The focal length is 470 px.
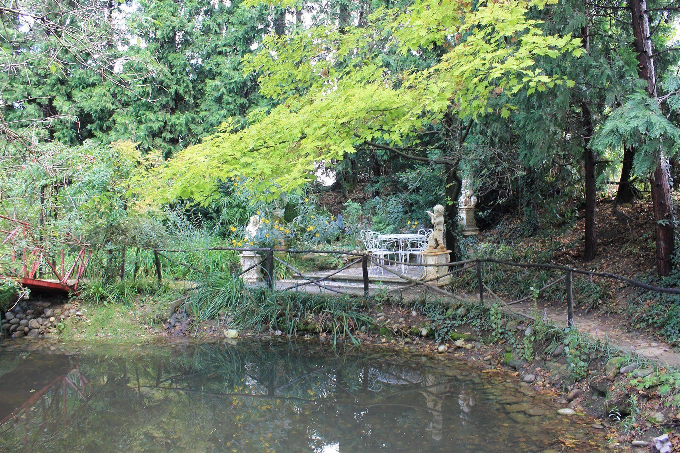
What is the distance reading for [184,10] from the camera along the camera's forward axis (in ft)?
51.2

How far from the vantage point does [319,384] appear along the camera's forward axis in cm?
577

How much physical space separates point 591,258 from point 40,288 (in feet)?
31.7

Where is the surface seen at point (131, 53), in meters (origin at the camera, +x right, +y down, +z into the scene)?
(-5.91, -4.91, 13.45)

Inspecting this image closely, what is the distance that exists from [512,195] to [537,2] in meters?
5.75

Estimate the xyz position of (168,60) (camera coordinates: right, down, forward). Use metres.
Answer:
(-5.56, -5.41, 15.43)

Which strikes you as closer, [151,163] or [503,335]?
[503,335]

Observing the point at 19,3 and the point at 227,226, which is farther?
the point at 227,226

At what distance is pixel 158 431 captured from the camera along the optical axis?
183 inches

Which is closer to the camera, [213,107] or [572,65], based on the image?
[572,65]

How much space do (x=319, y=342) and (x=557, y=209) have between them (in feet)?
19.0

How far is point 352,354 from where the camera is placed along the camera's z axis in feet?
22.1

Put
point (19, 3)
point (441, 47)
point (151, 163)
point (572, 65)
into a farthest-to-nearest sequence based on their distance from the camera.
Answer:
1. point (151, 163)
2. point (441, 47)
3. point (572, 65)
4. point (19, 3)

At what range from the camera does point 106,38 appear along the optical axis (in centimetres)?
379

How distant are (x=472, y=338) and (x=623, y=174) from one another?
550 centimetres

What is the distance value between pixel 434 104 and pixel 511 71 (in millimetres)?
933

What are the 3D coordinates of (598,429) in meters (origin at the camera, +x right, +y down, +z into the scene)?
(2.28, 1.79, 4.18)

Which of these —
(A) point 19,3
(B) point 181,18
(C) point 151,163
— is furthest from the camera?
(B) point 181,18

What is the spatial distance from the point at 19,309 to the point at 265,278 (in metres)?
4.42

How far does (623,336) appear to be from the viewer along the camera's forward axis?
554 centimetres

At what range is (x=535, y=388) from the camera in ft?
17.0

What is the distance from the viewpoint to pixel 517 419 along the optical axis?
4.51 meters

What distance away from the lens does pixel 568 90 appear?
595cm
